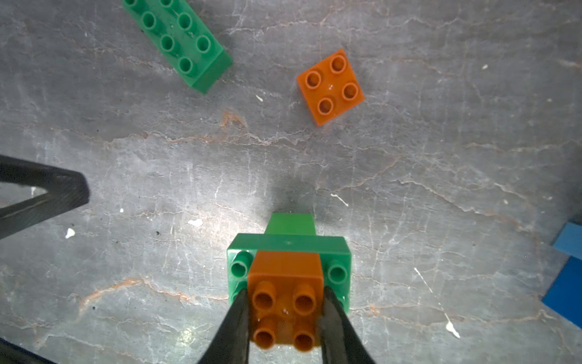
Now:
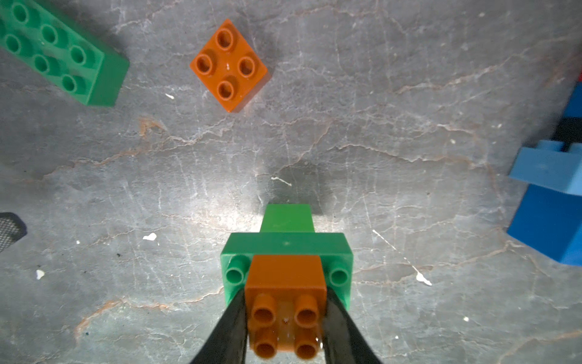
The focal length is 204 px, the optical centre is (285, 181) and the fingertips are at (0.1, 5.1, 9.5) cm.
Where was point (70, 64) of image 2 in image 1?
[192, 49]
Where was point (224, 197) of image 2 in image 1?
[281, 201]
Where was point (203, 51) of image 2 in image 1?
[313, 68]
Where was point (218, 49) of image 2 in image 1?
[327, 71]
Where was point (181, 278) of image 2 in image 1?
[213, 271]
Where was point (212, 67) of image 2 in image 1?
[319, 84]
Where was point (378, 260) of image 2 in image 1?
[413, 299]
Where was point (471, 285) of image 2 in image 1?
[498, 347]
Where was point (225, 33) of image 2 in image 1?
[339, 59]
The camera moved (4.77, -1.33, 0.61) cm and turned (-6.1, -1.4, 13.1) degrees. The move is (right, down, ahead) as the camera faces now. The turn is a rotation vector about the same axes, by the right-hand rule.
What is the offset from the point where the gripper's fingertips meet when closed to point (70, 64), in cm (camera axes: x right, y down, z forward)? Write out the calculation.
Match in image 1: (192, 49)
Lens distortion: small
Corrected for the turn = (192, 49) rotated by (6.1, 1.4, -13.1) degrees = (160, 44)
Shift in x = 160 - 70 = 90 px
Pixels from centre = 160 - 285 = -125 px
Depth = (focal length * move right - pixels from centre * move ahead) / shift = (204 * 4.77 - (-125) * 0.61) / 90 = (973.08 - (-76.25)) / 90 = 1049.33 / 90 = 11.7 cm
Right of the camera ~ -12.4 cm
Down from the camera ~ -6.3 cm
From the fingertips = (right, down, depth) - fingertips = (-12.4, -6.3, 11.7) - (0.1, 5.1, 9.5) = (-12.5, -11.4, 2.2) cm
Between the fingers? no
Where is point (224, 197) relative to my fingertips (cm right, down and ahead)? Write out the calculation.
Match in image 1: (281, 201)
Lens distortion: small
Corrected for the turn = (281, 201) rotated by (6.1, 1.4, -13.1) degrees = (288, 179)
Shift in x = 288 - 224 = 64 px
Pixels from centre = 288 - 285 = 3 px
Depth = (focal length * move right - pixels from centre * move ahead) / shift = (204 * 4.77 - 3 * 0.61) / 64 = (973.08 - 1.83) / 64 = 971.25 / 64 = 15.2 cm
Right of the camera = (x - centre x) * depth / focal length = (224 - 285) * 15.2 / 204 = -4.5 cm
Down from the camera = (y - centre y) * depth / focal length = (197 - 181) * 15.2 / 204 = 1.2 cm
From the fingertips = (right, down, depth) - fingertips = (-4.5, 1.2, 15.2) - (0.1, 5.1, 9.5) = (-4.6, -3.9, 5.7) cm
Between the fingers? no
